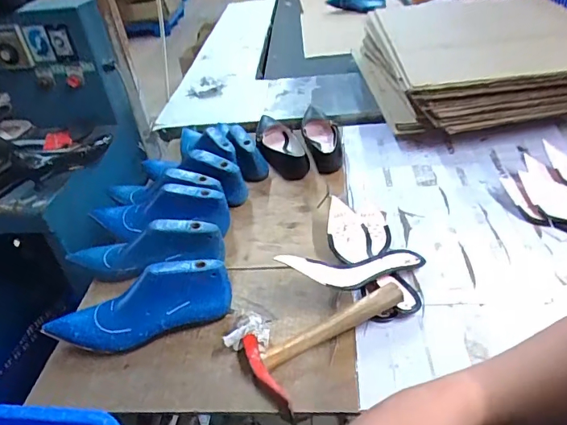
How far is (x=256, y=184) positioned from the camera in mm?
931

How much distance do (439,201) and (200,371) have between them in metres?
0.527

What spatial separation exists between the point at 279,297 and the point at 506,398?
40.1cm

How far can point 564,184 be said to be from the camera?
784 millimetres

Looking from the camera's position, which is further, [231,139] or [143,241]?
[231,139]

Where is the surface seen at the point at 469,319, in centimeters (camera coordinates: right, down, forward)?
(26.2, 15.1, 62.9)

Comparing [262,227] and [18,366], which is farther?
[18,366]

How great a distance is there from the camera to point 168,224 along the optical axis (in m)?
0.707

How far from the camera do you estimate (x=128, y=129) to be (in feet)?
3.797

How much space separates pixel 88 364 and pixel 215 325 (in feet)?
0.593

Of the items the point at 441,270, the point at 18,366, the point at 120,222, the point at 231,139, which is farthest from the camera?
the point at 18,366

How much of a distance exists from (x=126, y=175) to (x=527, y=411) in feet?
3.587

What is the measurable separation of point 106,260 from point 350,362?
16.77 inches

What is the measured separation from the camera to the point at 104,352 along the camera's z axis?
625 mm

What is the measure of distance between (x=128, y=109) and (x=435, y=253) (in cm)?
81.6

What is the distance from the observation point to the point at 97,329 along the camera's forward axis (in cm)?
61.9

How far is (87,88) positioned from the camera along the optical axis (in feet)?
3.538

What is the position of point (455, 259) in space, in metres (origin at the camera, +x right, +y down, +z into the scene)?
(0.275, 0.075, 0.717)

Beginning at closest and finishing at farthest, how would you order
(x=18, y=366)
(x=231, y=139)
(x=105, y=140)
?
(x=231, y=139), (x=105, y=140), (x=18, y=366)

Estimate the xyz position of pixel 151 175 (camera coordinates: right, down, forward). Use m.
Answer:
(-0.287, -0.079, 0.973)

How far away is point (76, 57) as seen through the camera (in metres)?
1.032

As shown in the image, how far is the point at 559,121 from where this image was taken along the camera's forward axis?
39.47 inches

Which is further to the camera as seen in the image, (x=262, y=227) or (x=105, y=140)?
(x=105, y=140)
